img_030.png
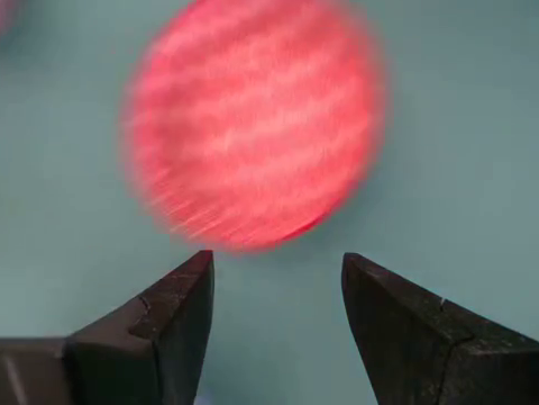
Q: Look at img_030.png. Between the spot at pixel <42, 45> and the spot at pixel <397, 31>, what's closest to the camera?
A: The spot at pixel <397, 31>.
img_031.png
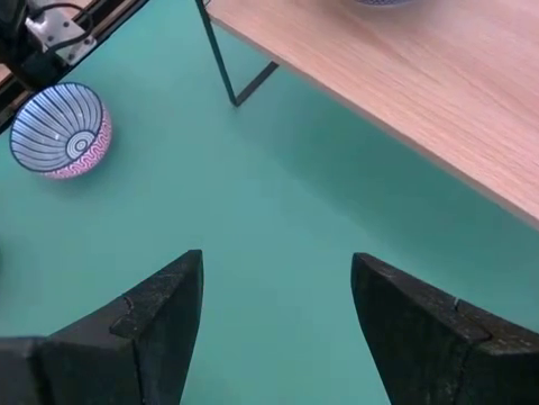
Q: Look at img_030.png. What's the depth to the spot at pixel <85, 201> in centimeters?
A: ~25.0 cm.
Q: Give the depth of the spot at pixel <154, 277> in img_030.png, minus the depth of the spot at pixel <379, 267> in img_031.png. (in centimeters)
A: 13.6 cm.
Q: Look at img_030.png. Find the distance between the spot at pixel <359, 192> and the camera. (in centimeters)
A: ~19.7 cm.
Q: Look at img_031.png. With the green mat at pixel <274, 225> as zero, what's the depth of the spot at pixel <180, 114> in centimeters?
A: ~6.7 cm.
